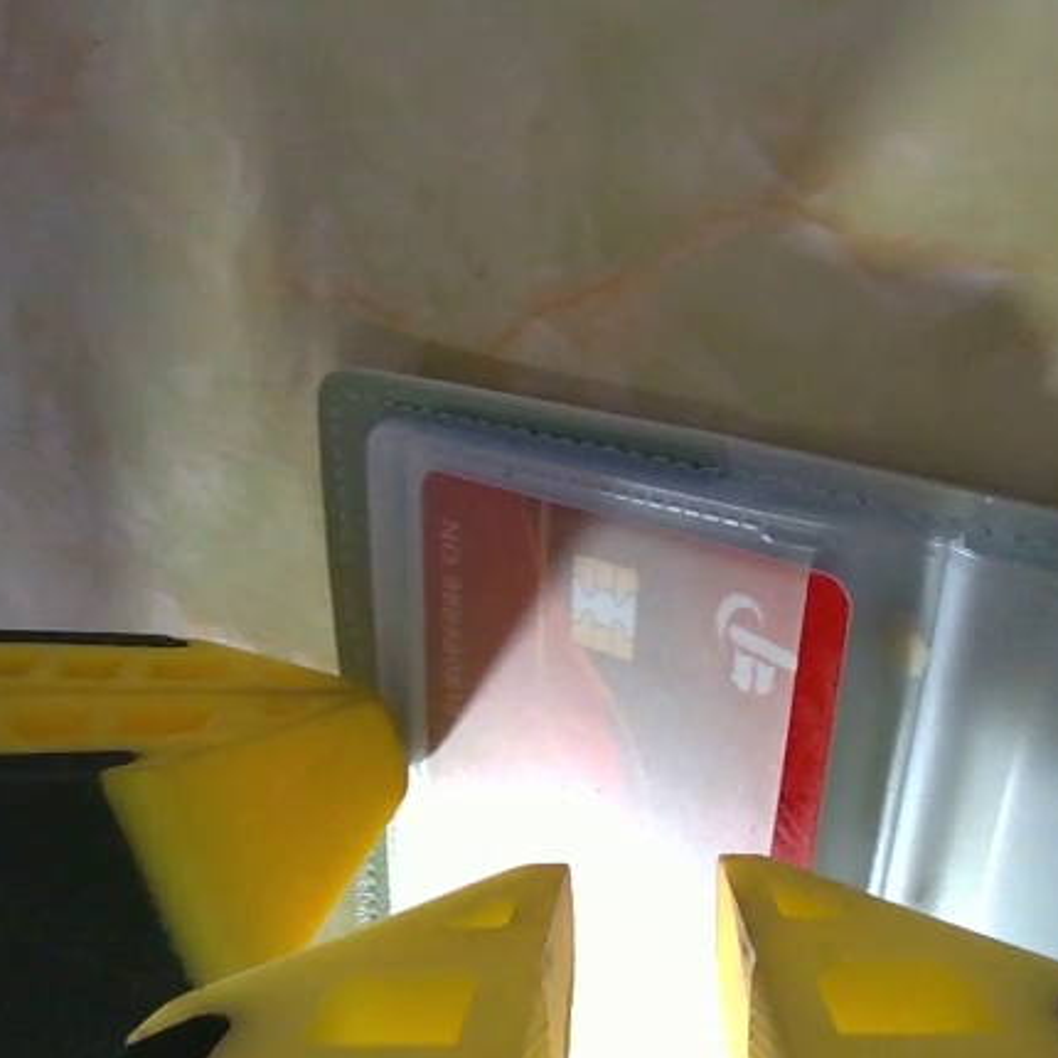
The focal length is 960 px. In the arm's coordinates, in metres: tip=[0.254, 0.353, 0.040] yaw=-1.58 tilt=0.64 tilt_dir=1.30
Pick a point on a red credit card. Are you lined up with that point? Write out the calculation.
Red credit card: at (638, 665)
Spot straight below the gripper: (718, 837)
Gap right in the image ~ -0.010 m
Gap up in the image ~ 0.018 m
Image right, in the arm's axes = (cos(yaw), sin(yaw)) = (cos(-1.58), sin(-1.58)) = (-0.009, -1.000)
Image up, in the arm's axes = (-sin(yaw), cos(yaw)) = (1.000, -0.009)
Move = gap right * image right + gap up * image up = -0.010 * (-0.009, -1.000) + 0.018 * (1.000, -0.009) = (0.018, 0.010) m
New position = tip + move = (0.254, 0.353) + (0.018, 0.010) = (0.272, 0.363) m
Distance to move = sqrt(0.018**2 + 0.010**2) = 0.021 m
Lined up (within 0.02 m)? 0.021 >= 0.02, so no
